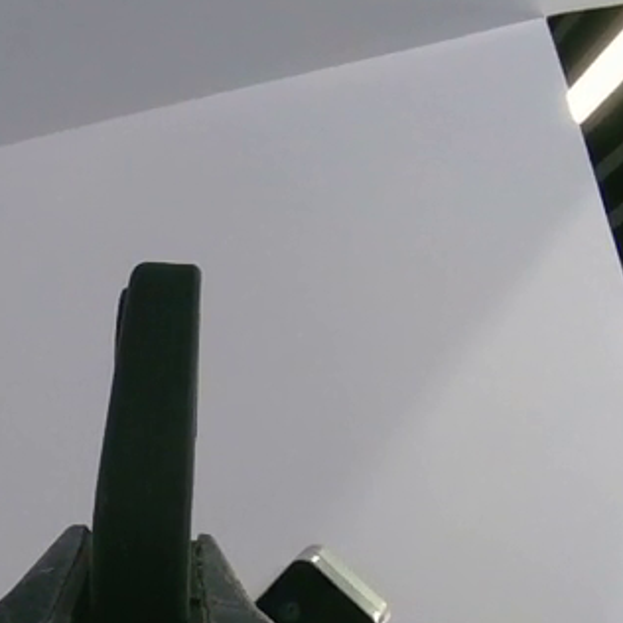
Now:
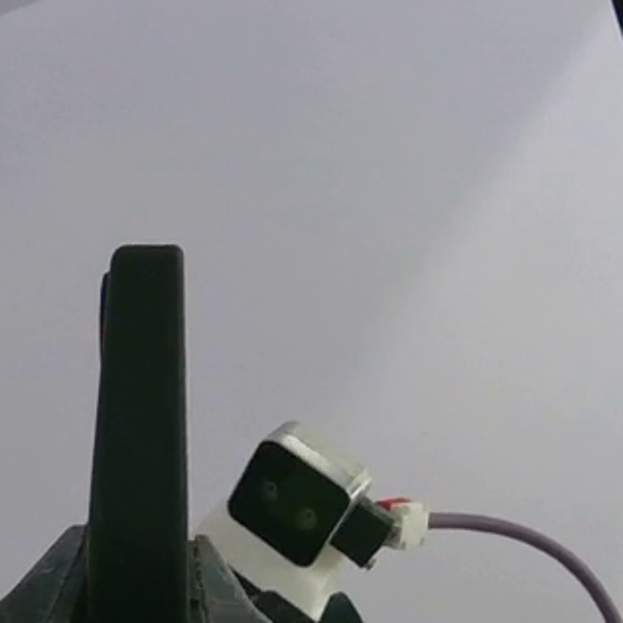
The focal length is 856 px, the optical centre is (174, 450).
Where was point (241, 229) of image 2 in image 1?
[240, 356]
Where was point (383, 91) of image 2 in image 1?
[384, 244]
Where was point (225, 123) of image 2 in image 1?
[235, 256]
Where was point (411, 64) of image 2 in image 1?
[412, 222]
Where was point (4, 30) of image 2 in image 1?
[38, 152]
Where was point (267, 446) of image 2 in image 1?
moved
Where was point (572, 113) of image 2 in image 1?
[559, 282]
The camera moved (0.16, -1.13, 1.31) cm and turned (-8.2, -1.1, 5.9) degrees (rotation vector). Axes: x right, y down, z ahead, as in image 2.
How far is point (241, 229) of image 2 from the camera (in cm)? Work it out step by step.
Match in image 1: (240, 356)
Lens distortion: small
Corrected for the turn = (240, 356) rotated by (8.2, 1.1, -5.9) degrees = (242, 222)
Parallax in y = 222 - 229 = -7 px, too small to triangulate
Depth by eye ≈ 85.5 cm
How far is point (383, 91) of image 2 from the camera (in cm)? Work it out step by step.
Match in image 1: (384, 244)
Lens distortion: small
Corrected for the turn = (384, 244) rotated by (8.2, 1.1, -5.9) degrees = (382, 85)
Parallax in y = 85 - 91 = -6 px, too small to triangulate
Depth by eye ≈ 87.1 cm
